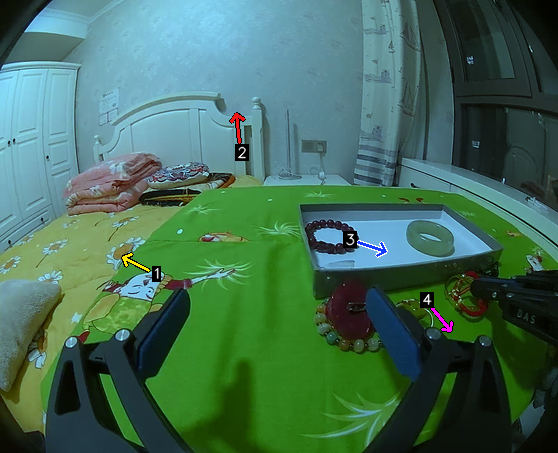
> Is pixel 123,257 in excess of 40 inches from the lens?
no
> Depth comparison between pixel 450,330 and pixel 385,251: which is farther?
pixel 385,251
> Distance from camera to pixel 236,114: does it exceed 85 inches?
no
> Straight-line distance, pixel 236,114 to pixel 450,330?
61.2 inches
